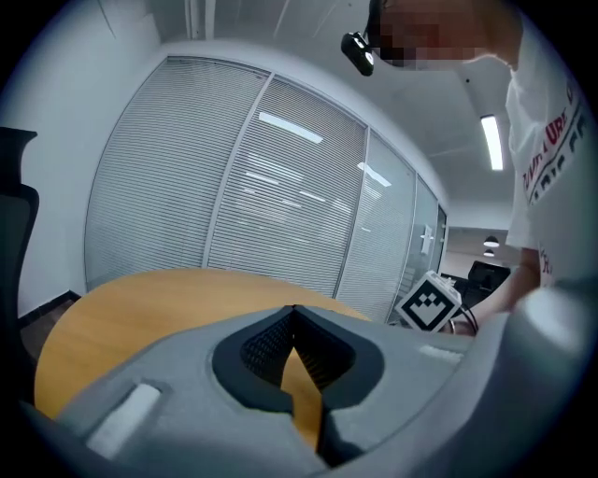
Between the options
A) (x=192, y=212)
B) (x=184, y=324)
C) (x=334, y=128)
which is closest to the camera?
(x=184, y=324)

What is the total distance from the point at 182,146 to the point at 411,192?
253.9cm

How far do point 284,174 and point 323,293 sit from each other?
1040 mm

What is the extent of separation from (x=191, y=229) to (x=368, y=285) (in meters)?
1.686

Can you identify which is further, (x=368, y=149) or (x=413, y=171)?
(x=413, y=171)

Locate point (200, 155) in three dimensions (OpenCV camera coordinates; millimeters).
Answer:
(-646, -544, 742)

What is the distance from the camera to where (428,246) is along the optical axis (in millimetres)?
1941

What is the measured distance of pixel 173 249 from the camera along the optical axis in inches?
28.93

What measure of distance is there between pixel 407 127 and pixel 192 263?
10.469 feet

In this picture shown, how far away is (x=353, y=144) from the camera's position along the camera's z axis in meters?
1.180

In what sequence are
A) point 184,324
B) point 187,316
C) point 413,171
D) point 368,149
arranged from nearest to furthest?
point 184,324
point 187,316
point 368,149
point 413,171

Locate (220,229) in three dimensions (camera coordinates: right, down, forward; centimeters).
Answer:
(-50.1, -5.5, 84.4)

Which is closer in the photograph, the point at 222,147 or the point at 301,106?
the point at 222,147

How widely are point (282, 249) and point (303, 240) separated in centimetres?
17.4

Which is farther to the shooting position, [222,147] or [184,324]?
[222,147]

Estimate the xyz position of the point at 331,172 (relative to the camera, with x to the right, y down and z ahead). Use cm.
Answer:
(27.5, -55.3, 111.0)

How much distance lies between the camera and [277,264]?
1012 millimetres

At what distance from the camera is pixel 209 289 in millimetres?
498

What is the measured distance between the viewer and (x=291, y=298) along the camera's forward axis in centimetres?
63.8

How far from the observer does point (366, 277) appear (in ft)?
4.546

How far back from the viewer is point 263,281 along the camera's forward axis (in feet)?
2.536

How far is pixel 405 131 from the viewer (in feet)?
5.005

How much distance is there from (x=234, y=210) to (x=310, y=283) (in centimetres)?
80.3
